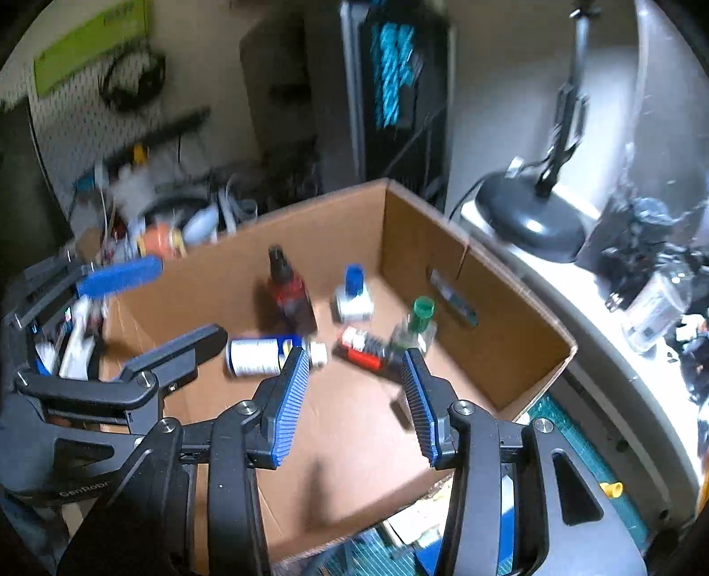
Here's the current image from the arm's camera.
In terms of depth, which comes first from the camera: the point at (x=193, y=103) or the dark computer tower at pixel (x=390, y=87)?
the dark computer tower at pixel (x=390, y=87)
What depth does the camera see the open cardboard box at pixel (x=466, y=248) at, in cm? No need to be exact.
24 cm
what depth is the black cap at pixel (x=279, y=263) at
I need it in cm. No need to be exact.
26 cm
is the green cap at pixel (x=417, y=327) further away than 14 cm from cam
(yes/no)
yes
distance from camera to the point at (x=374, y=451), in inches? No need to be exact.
10 in
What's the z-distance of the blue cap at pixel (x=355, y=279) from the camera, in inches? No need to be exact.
12 in
